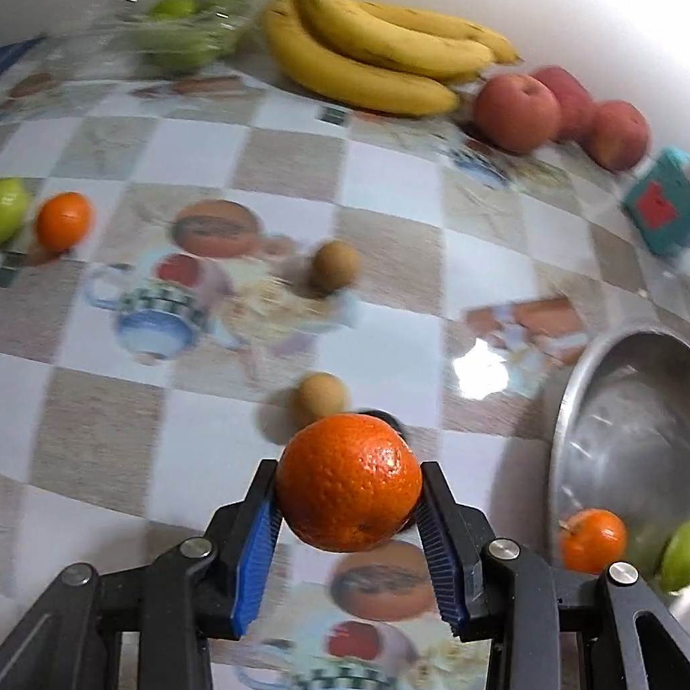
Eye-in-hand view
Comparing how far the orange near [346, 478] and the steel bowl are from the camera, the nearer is the orange.
